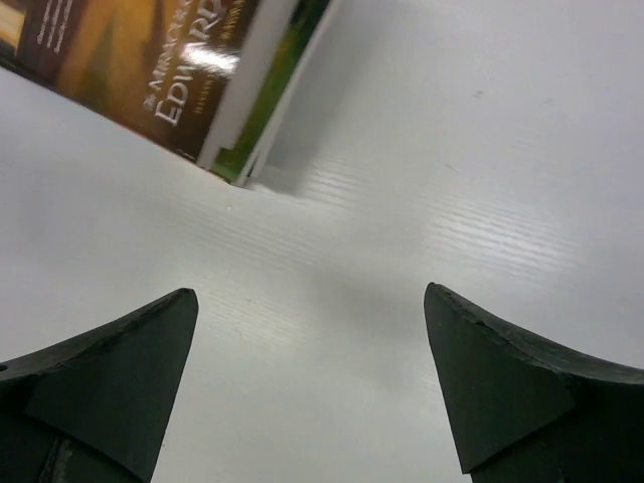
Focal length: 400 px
books (x, y): (201, 69)
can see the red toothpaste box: no
sensor-to-pixel (83, 47) distance: 17cm
estimated depth of pixel (270, 308): 29cm
